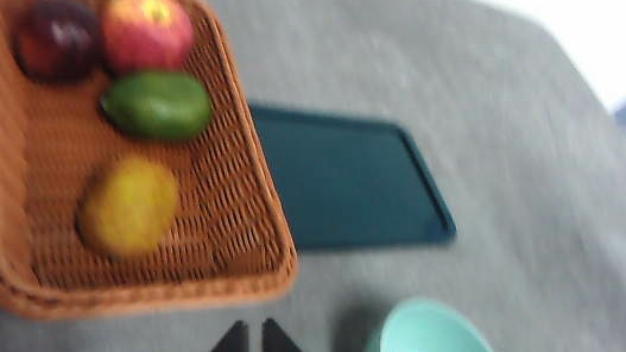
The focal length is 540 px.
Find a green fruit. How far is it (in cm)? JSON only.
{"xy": [164, 105], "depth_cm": 39.6}
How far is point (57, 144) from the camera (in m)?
0.389
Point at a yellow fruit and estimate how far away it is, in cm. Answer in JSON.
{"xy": [126, 212], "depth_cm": 33.6}
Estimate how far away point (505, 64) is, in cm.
90.0
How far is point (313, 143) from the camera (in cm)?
54.3
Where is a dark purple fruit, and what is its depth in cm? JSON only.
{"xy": [58, 36], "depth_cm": 37.6}
